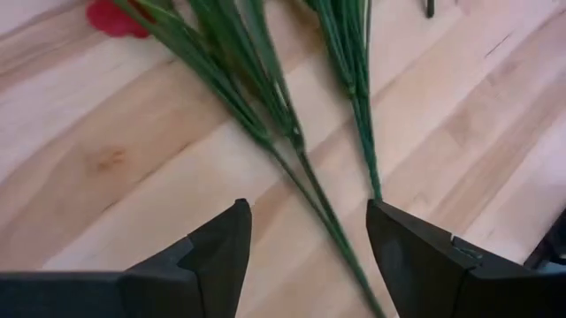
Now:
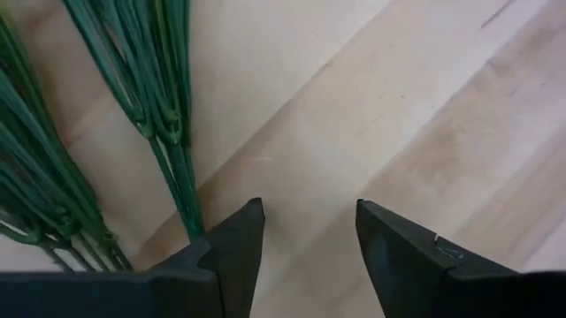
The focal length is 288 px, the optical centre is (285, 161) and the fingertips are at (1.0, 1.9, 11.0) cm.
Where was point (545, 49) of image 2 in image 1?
[512, 74]
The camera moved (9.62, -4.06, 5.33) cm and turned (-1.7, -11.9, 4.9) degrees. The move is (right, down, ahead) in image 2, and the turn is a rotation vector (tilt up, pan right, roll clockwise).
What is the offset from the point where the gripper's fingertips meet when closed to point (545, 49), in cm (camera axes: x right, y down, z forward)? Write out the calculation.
Match in image 1: (512, 74)
Lens distortion: small
With the camera's turn undone = (512, 74) rotated by (1.7, 11.9, -4.9) degrees = (622, 17)
Shift in x = 622 - 545 = 77 px
Pixels from centre = 622 - 285 = 337 px
Depth = (focal length * move right - pixels from centre * move ahead) / shift = (288 * 9.62 - 337 * 5.33) / 77 = (2770.56 - 1796.21) / 77 = 974.35 / 77 = 12.7 cm
Right of the camera ≈ 11.6 cm
Down from the camera ≈ -5.0 cm
Offset = (right, down, depth) - fingertips = (11.6, -5.0, 12.7) - (1.0, 1.9, 11.0) = (10.6, -6.9, 1.7) cm
Would the fingertips close on that exact spot? no
